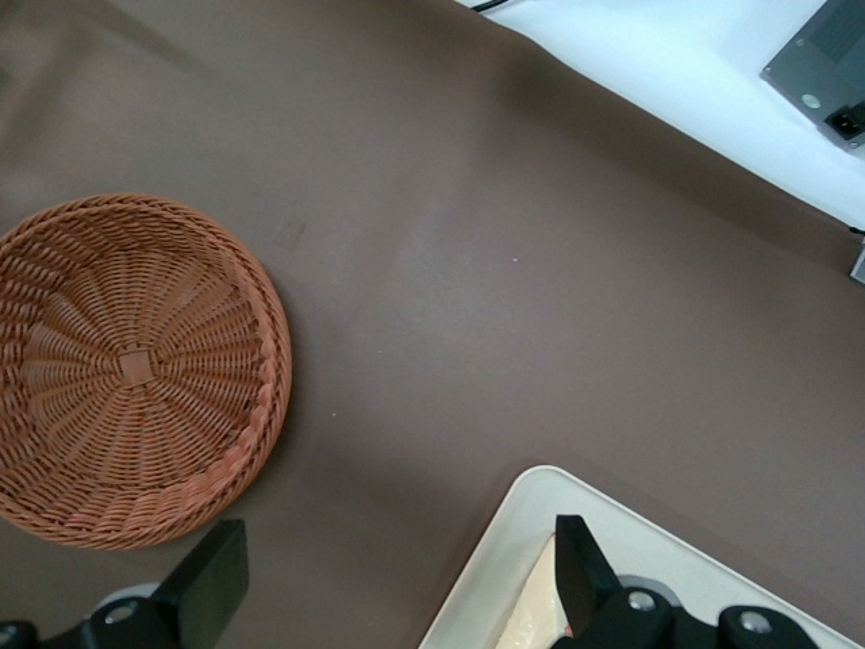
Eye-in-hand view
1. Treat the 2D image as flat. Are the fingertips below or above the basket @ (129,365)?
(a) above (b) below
b
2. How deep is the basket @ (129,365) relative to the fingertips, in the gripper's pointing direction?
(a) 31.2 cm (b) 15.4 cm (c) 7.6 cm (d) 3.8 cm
a
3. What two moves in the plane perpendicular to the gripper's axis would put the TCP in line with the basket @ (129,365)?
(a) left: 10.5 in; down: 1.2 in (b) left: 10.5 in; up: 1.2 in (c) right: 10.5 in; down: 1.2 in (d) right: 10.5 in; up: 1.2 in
a
